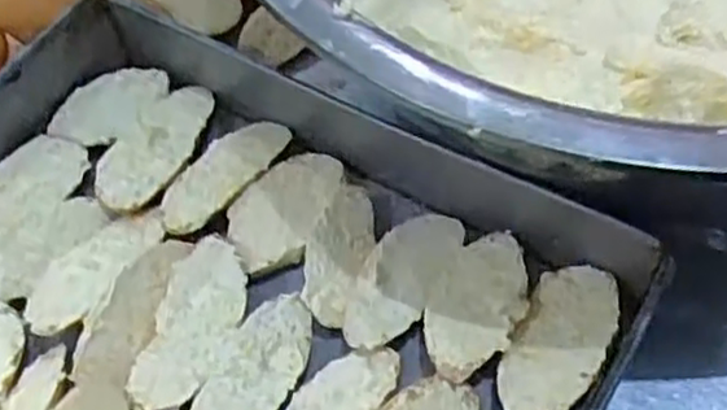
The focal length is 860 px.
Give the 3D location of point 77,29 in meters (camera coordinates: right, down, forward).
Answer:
(-0.163, -0.100, 0.500)

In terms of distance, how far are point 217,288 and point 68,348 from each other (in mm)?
81

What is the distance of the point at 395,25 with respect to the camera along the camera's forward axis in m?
0.484

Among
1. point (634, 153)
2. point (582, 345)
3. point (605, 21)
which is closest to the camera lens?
point (634, 153)

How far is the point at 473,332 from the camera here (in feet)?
1.344

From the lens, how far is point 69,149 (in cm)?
49.7

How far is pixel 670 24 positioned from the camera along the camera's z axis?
44.0 centimetres

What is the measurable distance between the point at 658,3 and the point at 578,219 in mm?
177

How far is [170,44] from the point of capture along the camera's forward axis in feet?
1.612

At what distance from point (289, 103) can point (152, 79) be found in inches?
3.74

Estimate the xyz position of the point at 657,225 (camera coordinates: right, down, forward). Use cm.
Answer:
(15.3, 1.0, 44.1)

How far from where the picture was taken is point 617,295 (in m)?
0.414

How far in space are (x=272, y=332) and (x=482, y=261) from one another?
0.112m

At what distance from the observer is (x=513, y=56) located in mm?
446

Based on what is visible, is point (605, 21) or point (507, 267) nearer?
point (507, 267)

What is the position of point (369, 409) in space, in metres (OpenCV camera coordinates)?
(0.003, 0.097, 0.408)

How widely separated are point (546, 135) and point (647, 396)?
172 mm

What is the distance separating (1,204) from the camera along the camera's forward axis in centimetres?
47.9

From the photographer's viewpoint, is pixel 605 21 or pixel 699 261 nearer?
pixel 699 261

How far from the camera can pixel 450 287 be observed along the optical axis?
1.412 ft

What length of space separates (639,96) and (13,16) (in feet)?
1.177

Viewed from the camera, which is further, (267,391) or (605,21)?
(605,21)

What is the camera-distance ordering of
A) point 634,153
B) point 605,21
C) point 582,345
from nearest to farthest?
1. point 634,153
2. point 582,345
3. point 605,21
